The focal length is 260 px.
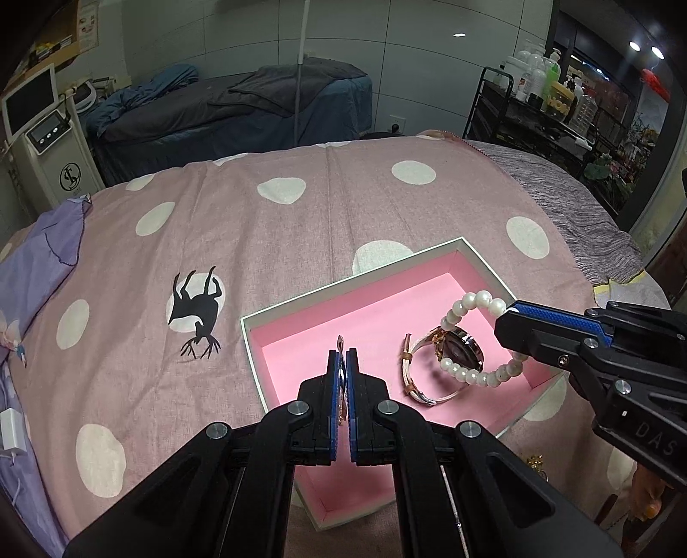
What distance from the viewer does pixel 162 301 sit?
0.227m

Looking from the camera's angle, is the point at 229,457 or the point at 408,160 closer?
the point at 229,457

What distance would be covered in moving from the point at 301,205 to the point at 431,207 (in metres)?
0.166

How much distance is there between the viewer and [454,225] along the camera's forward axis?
29.6cm

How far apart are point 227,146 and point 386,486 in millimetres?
1001

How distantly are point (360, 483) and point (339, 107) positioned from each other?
0.938 metres

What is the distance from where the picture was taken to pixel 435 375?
0.644ft

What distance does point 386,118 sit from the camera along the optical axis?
1165 mm

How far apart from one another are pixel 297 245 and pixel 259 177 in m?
0.162

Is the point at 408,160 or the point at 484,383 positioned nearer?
the point at 484,383

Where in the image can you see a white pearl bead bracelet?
[469,301]

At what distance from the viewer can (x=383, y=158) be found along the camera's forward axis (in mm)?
389

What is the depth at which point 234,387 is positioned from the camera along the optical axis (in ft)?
0.612

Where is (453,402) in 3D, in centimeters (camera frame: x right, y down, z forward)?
(8.7, 9.0, 18.2)

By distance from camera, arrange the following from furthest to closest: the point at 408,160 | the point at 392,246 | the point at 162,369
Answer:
the point at 408,160 > the point at 392,246 > the point at 162,369

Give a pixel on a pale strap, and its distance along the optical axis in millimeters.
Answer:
[406,369], 185 millimeters

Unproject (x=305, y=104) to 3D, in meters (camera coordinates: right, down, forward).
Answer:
(-0.116, -0.564, 0.657)

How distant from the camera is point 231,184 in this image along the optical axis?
34.5cm

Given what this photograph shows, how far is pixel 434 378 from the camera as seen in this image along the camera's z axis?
0.639 ft
